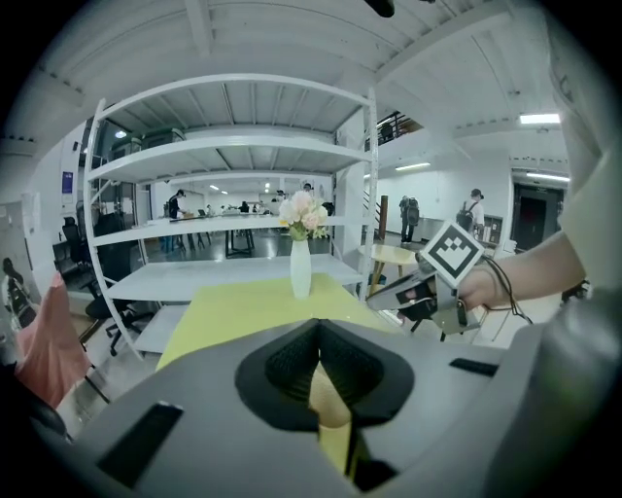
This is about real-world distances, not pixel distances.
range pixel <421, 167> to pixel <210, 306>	552.6 cm
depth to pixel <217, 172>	104.3 cm
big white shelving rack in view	1
